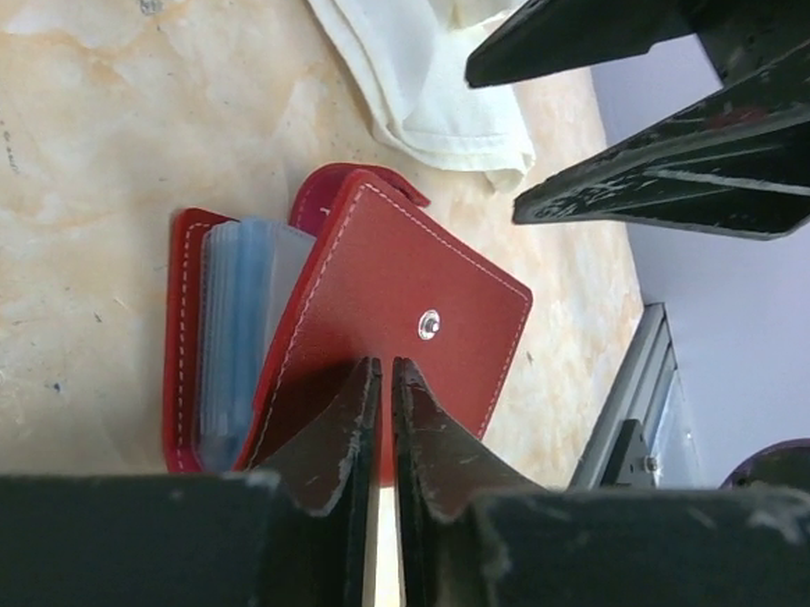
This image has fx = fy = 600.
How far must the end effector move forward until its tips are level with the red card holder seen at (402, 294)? Around 1.6 cm
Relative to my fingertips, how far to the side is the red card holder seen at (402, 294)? Right: 0.4 cm
